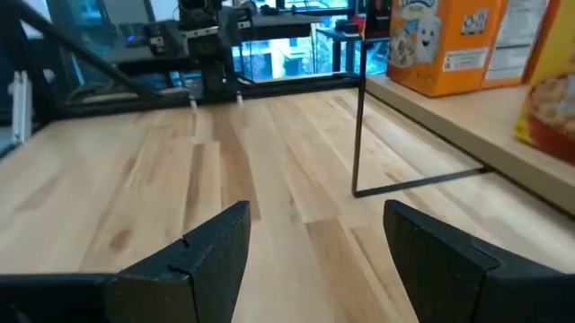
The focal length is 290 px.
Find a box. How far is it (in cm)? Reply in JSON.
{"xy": [444, 30], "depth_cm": 19.7}
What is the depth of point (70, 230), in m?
0.33
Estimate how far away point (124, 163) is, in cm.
46.3
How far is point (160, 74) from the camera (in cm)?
101.3
